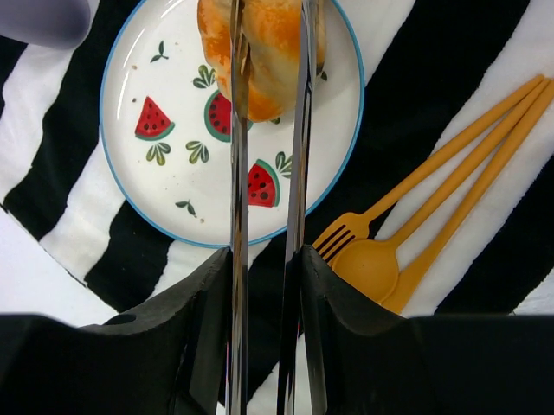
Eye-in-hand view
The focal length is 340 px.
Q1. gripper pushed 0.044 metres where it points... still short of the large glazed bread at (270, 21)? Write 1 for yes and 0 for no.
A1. 1

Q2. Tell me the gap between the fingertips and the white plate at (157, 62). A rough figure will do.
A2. It's 20 centimetres.

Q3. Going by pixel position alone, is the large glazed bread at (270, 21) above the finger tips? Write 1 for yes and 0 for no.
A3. 1.

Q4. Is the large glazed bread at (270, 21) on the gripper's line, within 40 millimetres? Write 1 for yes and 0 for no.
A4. 0

